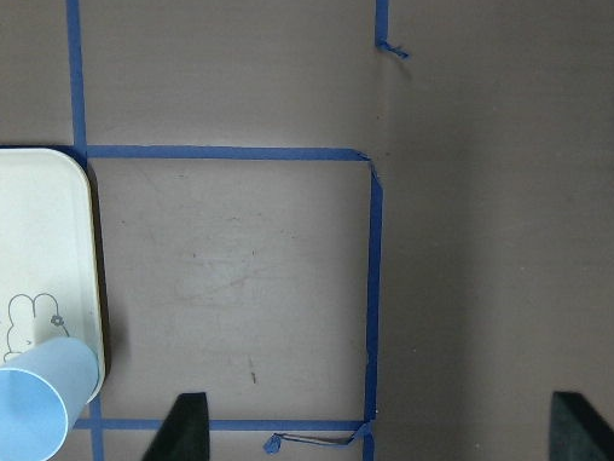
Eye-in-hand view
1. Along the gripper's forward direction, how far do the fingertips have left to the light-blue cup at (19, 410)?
About 27.0 cm.
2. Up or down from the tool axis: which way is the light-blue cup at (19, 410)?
Down.
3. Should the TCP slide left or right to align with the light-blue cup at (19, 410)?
Left.
